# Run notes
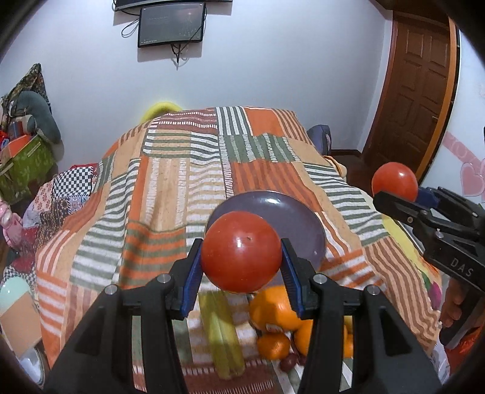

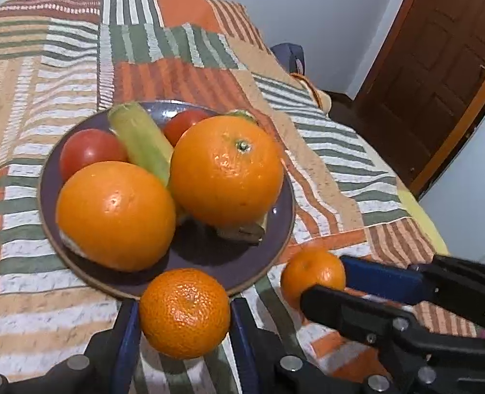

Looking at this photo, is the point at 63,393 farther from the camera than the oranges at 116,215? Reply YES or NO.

NO

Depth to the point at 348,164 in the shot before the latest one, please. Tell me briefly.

Maybe 183.6 centimeters.

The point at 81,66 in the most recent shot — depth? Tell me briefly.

30.1 centimeters from the camera.

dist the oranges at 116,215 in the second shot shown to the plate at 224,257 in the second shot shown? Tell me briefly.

About 8.7 centimeters.

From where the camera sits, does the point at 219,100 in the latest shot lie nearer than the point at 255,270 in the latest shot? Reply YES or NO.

NO

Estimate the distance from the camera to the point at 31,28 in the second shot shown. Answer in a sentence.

It's 28.6 centimeters away.

